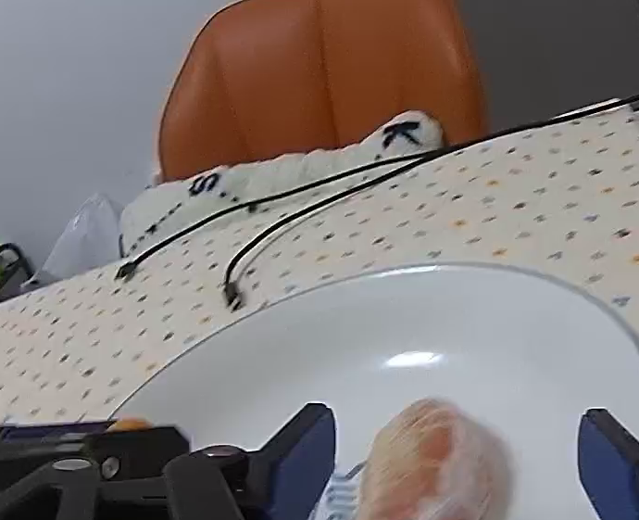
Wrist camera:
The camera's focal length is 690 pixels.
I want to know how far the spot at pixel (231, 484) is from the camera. 3.7 in.
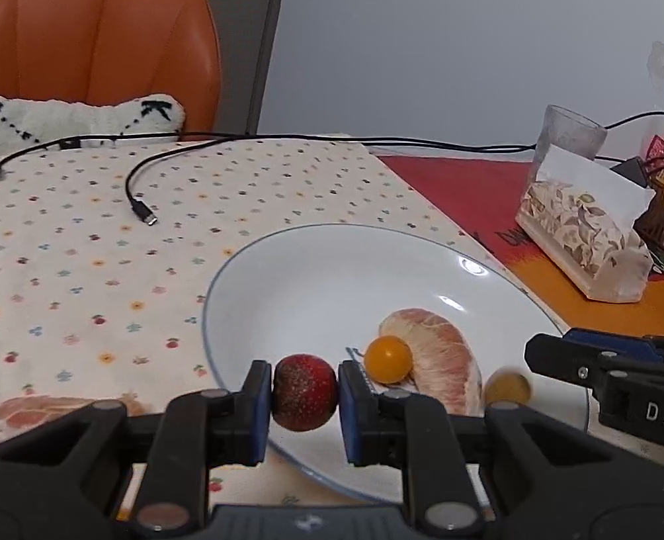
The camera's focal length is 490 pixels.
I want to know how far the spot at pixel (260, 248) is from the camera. 11.1 in.
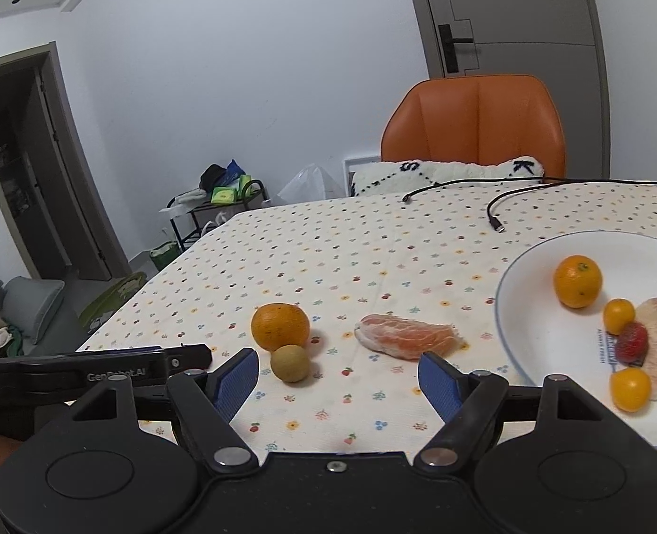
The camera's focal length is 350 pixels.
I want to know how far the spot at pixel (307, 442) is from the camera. 7.5 in.
